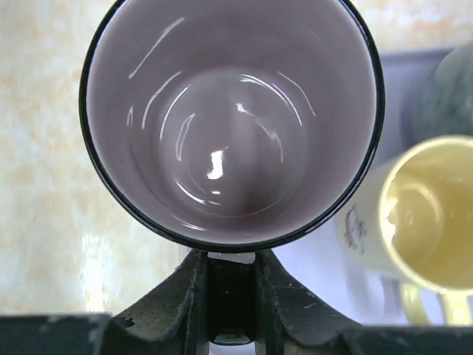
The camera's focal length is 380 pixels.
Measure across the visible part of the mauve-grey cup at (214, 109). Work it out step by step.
True span: about 7.9 cm
Edges: (80, 109), (383, 109)
Span in pixels = 383 - 80 = 303 px
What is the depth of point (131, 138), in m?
0.121
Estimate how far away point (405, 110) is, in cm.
29.1
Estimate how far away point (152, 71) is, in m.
0.123
